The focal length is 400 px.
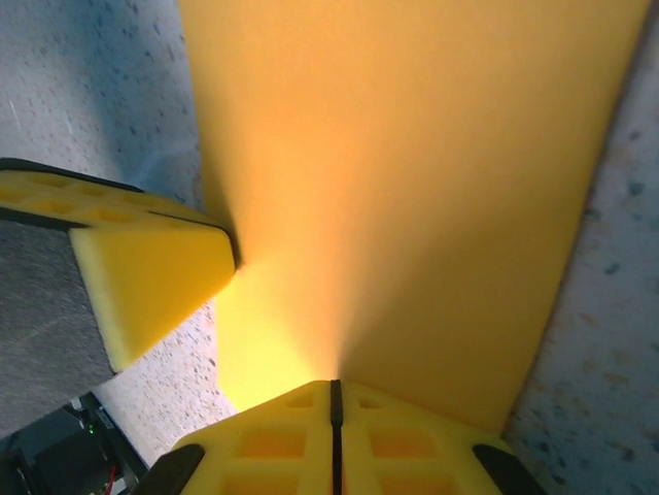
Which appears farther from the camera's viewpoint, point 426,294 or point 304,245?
point 304,245

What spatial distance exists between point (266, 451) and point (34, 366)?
58 mm

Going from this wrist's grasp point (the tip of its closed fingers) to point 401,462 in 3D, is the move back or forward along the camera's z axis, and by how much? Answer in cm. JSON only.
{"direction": "back", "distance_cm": 3.5}

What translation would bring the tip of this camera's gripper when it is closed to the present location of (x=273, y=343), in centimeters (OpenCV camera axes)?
(-1.8, -0.8, 2.2)

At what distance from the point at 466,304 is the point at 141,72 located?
0.383 feet

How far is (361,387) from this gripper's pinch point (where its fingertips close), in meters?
0.011

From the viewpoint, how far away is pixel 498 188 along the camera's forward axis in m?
0.057

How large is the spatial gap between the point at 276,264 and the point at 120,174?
102mm

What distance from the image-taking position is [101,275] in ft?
0.276

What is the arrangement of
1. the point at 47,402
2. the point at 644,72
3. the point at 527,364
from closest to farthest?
1. the point at 644,72
2. the point at 527,364
3. the point at 47,402

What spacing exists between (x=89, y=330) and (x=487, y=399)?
0.271ft

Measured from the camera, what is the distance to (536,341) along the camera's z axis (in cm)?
6.0

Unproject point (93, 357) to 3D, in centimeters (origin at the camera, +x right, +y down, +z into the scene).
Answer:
(-5.4, 2.4, 9.0)

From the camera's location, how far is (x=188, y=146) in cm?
11.6

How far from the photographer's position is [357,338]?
87mm

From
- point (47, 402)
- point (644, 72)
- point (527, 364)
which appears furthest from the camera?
point (47, 402)

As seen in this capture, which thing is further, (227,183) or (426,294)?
(227,183)

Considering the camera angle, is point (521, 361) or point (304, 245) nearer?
point (521, 361)

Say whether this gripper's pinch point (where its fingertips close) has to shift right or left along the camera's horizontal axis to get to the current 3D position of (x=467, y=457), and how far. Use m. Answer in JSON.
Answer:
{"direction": "right", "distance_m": 0.019}

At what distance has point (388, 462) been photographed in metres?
0.058

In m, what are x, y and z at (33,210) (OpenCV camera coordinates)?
(-0.065, -0.009, 0.087)

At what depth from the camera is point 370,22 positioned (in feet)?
0.205

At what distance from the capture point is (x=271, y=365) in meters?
0.120

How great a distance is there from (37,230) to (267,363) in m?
0.069

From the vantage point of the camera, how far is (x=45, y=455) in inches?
15.31

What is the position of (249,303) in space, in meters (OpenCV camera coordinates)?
(-0.024, 0.015, 0.118)

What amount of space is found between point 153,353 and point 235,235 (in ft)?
0.456
